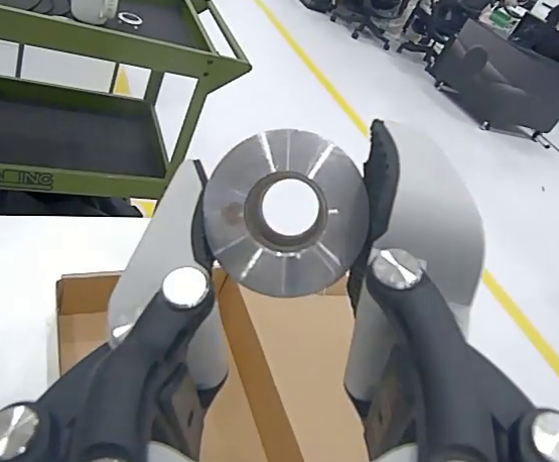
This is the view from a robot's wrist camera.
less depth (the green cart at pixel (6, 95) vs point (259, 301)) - Point (259, 301)
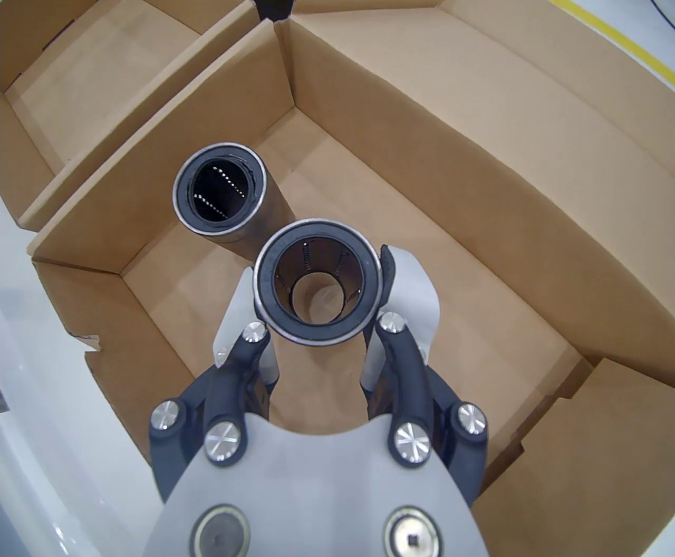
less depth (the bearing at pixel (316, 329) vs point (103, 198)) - The bearing at pixel (316, 329)
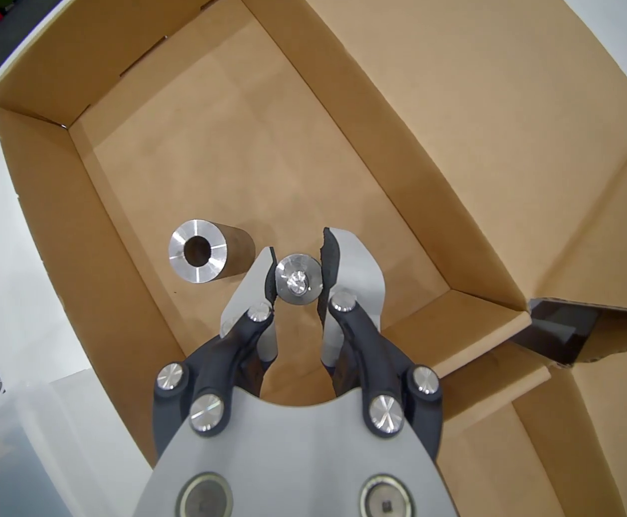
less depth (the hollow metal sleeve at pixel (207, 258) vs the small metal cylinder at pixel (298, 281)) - The small metal cylinder
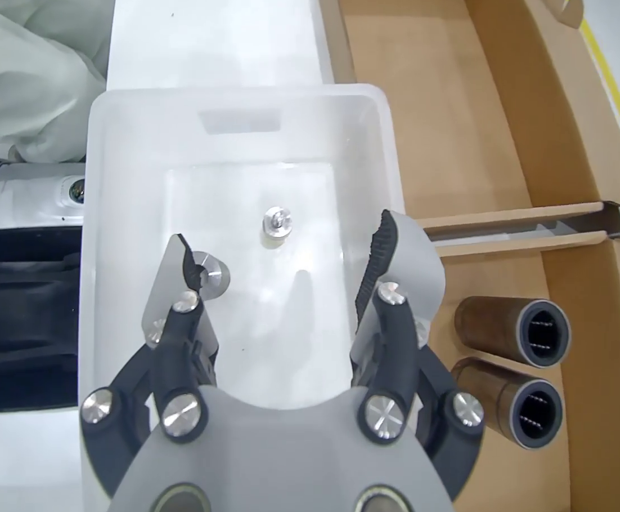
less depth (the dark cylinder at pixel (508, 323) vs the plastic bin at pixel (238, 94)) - The plastic bin
